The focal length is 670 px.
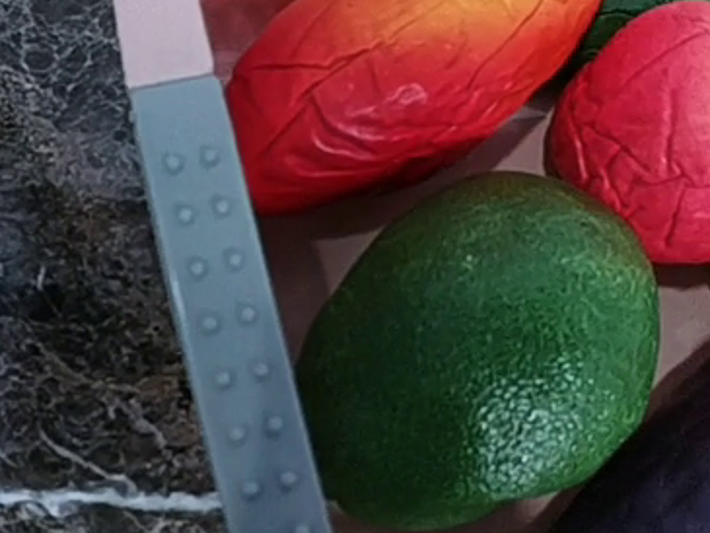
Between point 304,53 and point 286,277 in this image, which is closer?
point 304,53

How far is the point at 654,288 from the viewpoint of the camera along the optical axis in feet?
0.40

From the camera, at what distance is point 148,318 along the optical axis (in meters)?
0.15

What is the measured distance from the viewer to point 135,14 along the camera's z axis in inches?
3.11

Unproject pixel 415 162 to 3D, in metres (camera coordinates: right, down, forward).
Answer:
(0.012, -0.021, 0.134)

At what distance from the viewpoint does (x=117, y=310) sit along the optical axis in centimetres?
15.1

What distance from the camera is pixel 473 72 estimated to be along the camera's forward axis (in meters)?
0.13

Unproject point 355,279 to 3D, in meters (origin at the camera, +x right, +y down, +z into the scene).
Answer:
(0.000, 0.002, 0.121)

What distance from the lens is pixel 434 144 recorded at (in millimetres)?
132

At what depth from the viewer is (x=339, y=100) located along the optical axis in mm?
123

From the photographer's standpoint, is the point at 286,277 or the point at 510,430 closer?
the point at 510,430

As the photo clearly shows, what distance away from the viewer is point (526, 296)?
0.359 ft

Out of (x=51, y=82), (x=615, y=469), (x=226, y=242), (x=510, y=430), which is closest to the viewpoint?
(x=226, y=242)

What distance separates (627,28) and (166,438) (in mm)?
142

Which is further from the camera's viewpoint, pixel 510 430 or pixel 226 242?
pixel 510 430

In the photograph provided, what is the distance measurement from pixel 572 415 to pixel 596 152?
60 mm

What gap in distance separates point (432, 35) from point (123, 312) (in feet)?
0.31

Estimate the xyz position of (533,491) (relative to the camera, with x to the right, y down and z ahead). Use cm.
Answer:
(3.3, 4.0, 11.2)

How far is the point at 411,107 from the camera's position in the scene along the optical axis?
4.93 inches

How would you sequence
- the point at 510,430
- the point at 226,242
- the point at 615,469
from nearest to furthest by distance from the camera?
the point at 226,242
the point at 510,430
the point at 615,469

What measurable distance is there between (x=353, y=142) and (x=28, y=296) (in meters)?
0.09

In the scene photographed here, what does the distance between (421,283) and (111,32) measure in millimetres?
113
